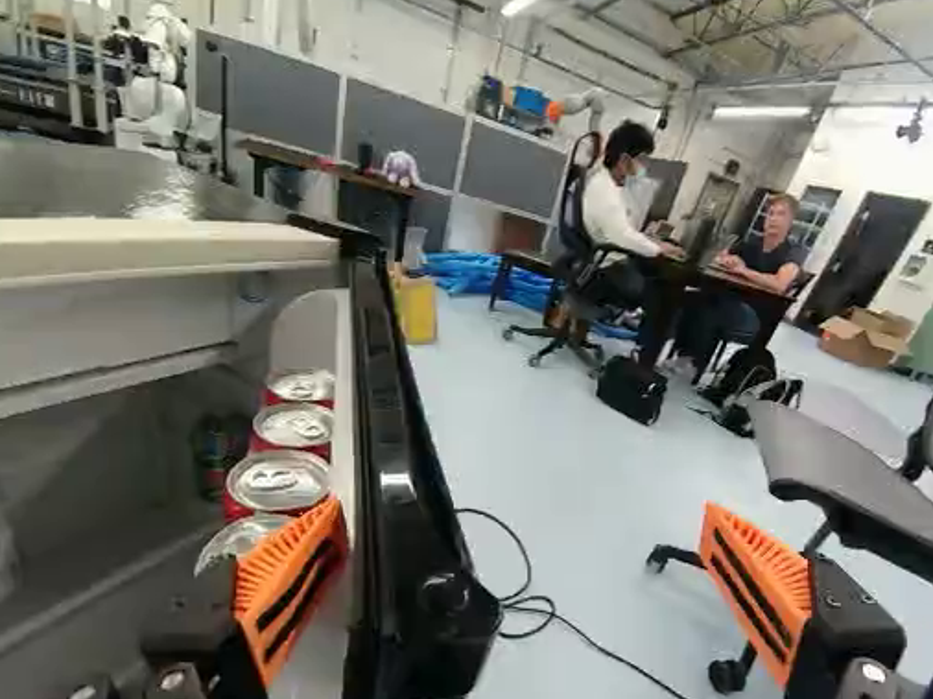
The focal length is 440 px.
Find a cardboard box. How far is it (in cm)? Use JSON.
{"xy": [867, 340], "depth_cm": 561.1}
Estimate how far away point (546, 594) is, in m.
1.148
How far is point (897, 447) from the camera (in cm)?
317.0
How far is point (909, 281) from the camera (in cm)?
576.6
